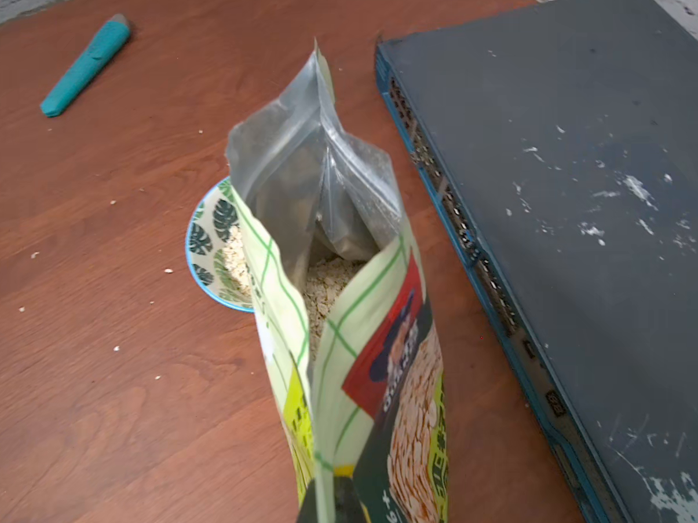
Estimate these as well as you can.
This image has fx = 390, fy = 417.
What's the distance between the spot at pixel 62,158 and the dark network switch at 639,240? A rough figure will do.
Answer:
530 mm.
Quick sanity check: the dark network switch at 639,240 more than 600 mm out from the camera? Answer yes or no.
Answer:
No.
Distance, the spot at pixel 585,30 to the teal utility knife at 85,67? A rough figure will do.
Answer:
541 mm.
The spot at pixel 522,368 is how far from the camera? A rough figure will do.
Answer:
286 mm.
